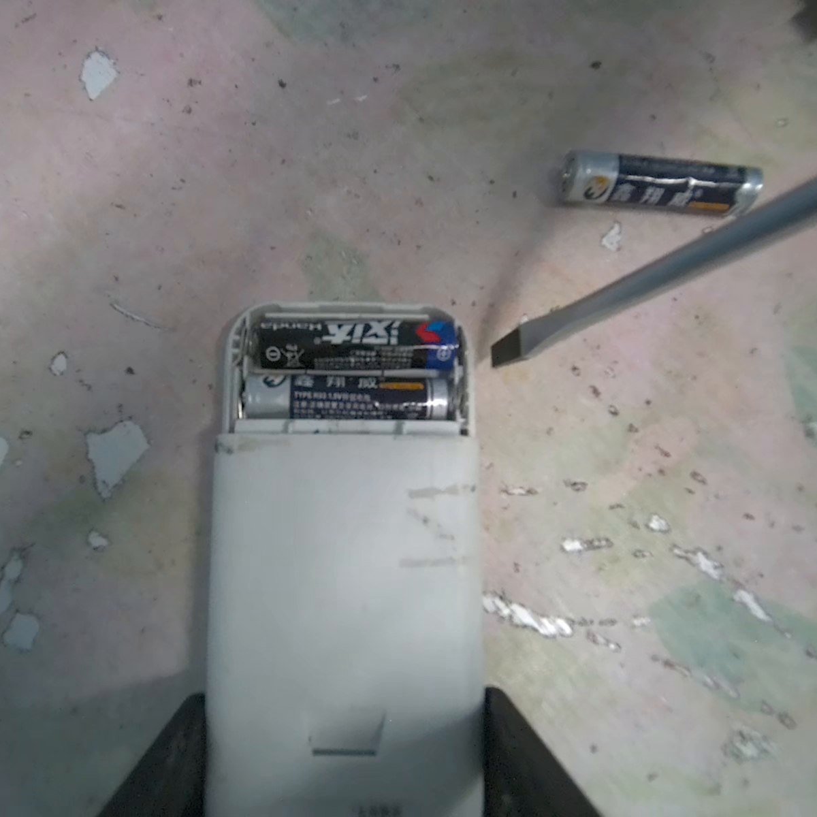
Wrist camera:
Query: Seen from the reverse side of a transparent slide of this photo, which side of the remote control is the loose battery at (661, 184) on: left or right?
Result: left
Query: If objects in the photo were listed from top to bottom, which of the silver-and-black battery at (344, 398) or the loose battery at (661, 184) would come later?
Result: the silver-and-black battery
Query: When the loose battery at (661, 184) and the black battery at (355, 344) are slid together sideways, which edge of the black battery at (355, 344) makes contact, left or right?
Result: right
Query: Scanning the photo from top to bottom, do you reach the loose battery at (661, 184) before the silver-and-black battery at (344, 398)?
Result: yes
